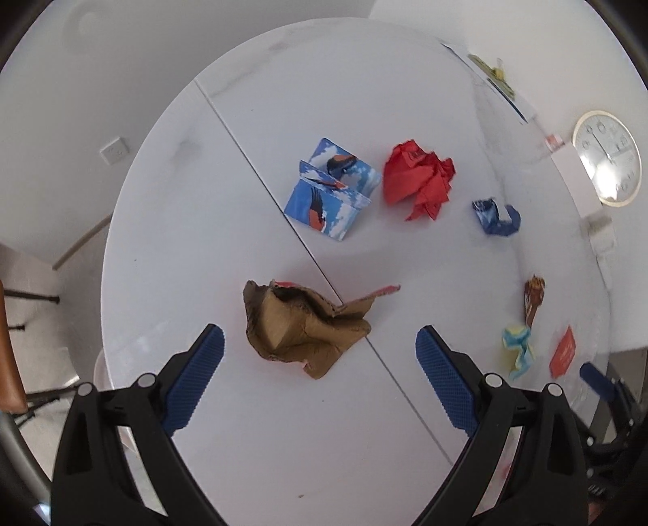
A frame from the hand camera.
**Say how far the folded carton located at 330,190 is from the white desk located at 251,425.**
17.5 cm

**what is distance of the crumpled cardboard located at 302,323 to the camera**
14.6 cm

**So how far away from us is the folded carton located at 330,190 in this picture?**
16.2 cm

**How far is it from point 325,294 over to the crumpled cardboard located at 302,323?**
4.0 cm

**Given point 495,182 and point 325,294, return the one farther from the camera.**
point 495,182

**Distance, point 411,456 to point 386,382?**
8.6 cm

